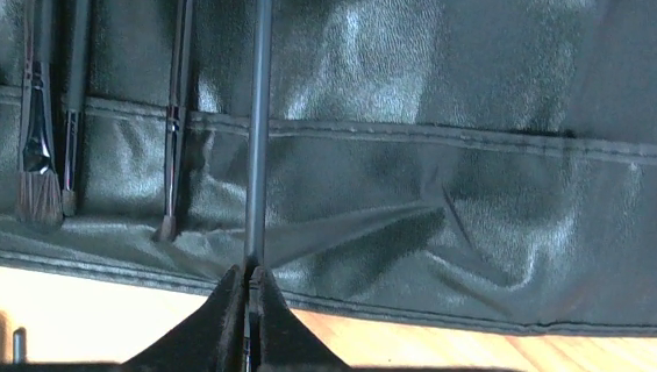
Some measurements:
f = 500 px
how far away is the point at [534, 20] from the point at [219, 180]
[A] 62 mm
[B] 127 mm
B
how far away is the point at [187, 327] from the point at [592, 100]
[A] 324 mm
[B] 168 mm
B
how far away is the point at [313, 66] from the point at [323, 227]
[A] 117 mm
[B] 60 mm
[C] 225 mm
B
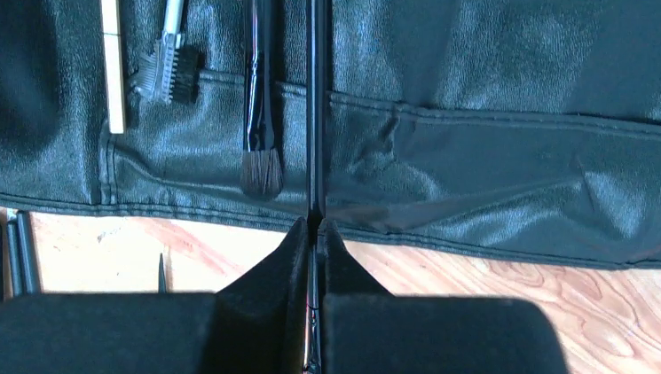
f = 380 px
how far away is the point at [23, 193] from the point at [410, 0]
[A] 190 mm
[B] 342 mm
A
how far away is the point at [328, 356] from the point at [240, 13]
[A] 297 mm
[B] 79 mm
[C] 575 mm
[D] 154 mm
D
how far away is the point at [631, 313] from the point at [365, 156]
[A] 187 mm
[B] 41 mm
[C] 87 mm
A
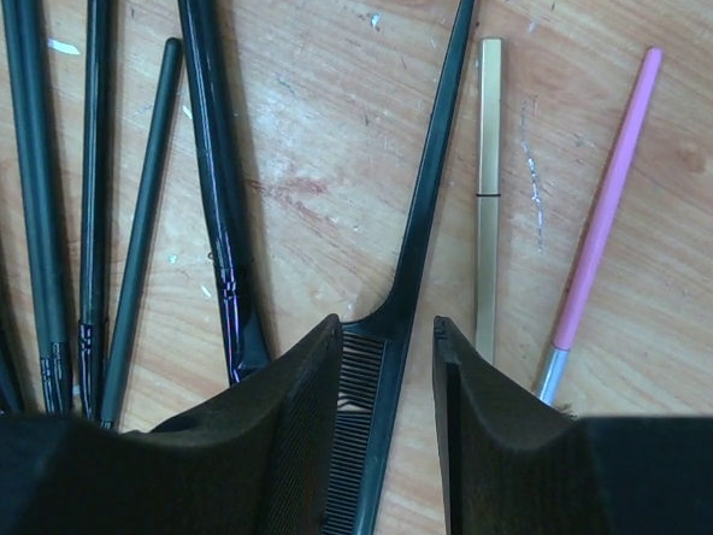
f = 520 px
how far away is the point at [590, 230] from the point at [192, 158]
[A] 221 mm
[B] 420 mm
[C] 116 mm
C
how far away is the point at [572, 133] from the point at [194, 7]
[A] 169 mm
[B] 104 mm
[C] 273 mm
B
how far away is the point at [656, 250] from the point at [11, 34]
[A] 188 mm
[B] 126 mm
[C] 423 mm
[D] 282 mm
A
